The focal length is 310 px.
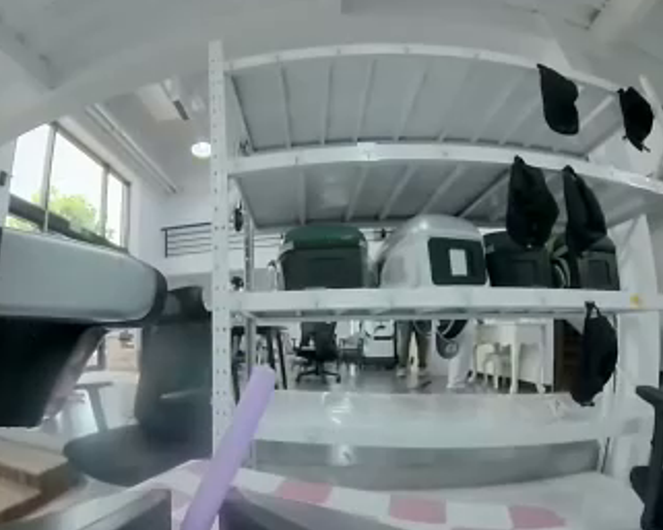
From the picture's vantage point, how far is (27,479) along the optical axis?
853mm

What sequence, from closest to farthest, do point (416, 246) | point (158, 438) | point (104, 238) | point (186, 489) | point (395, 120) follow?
1. point (186, 489)
2. point (416, 246)
3. point (158, 438)
4. point (395, 120)
5. point (104, 238)

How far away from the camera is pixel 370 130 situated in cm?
157.2

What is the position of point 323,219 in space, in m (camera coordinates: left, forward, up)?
(0.034, 1.508, 0.209)

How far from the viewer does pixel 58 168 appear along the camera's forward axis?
12.114ft

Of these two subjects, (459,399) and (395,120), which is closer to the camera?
(459,399)

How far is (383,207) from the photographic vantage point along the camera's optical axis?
1.428 meters

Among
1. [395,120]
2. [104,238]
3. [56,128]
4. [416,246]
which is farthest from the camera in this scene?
[104,238]

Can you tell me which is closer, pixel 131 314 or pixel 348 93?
pixel 131 314

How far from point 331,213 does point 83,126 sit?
517.6cm

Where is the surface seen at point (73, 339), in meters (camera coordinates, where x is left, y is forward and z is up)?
(0.101, 0.093, -0.027)

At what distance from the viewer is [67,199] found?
3856mm

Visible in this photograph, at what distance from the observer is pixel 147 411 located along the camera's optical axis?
3.858ft

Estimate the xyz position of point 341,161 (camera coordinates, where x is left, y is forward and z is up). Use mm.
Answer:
(-39, 970, 304)

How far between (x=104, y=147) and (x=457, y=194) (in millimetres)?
5919

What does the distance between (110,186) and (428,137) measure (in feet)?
19.060

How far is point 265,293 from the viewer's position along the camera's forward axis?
0.869 m

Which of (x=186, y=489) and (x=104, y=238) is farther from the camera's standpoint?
(x=104, y=238)

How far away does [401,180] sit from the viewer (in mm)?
1171

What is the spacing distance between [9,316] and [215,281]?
0.825 m

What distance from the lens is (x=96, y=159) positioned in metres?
4.610

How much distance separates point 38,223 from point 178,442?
421.8 centimetres

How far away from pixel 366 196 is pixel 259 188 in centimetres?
43.3
